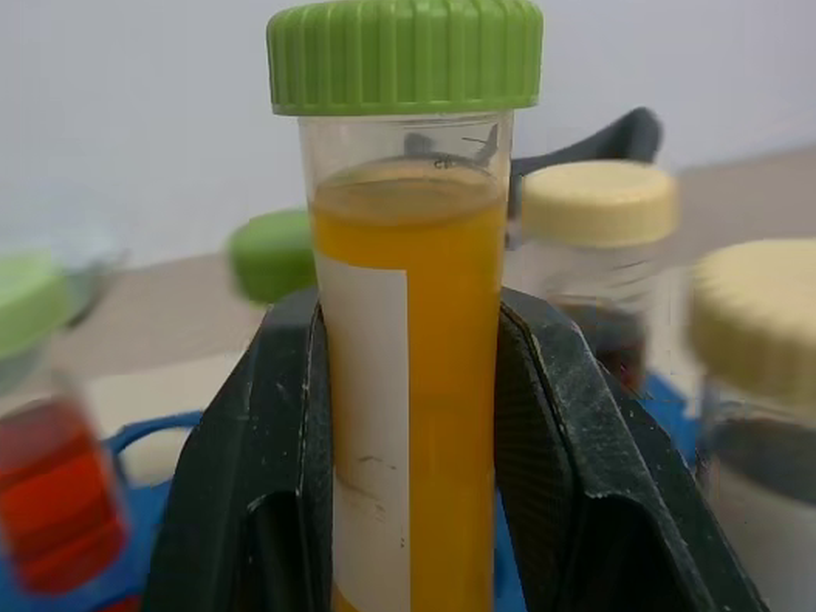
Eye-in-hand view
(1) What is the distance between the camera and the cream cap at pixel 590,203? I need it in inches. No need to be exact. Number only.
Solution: 5
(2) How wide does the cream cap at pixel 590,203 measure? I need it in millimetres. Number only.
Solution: 36
